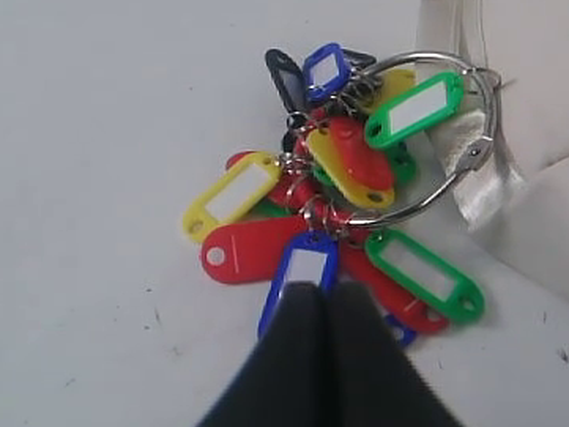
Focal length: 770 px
Is distance camera to the worktop at (21, 27) smaller than 920 mm? Yes or no?
=> Yes
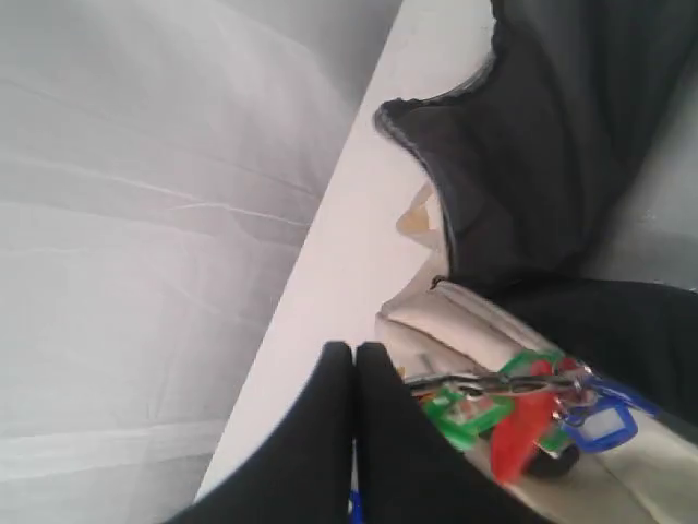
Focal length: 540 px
Is distance camera to the point at (295, 372) smaller than 400 mm? Yes or no?
=> No
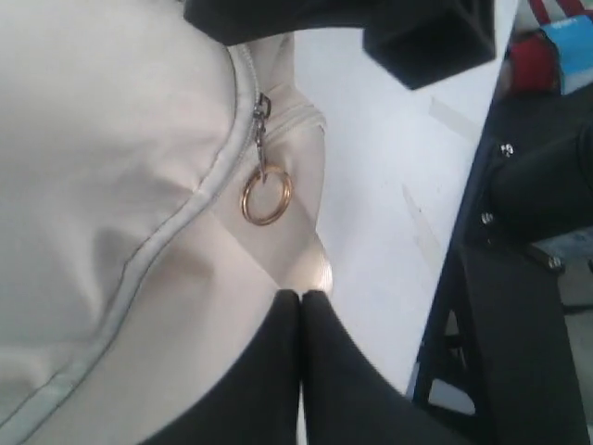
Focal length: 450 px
Is distance camera to the dark stand at (519, 307) smaller than 200 mm? Yes or no?
=> No
